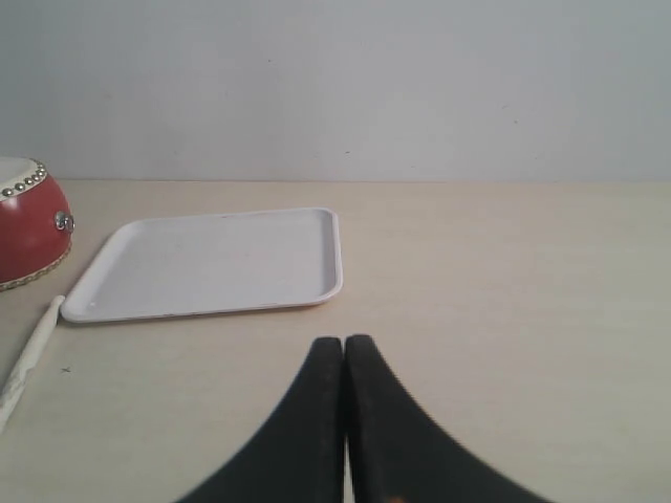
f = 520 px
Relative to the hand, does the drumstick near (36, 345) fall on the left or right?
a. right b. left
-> b
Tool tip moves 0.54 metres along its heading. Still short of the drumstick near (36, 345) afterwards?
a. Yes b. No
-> b
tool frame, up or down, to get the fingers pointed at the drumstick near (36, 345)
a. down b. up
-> a
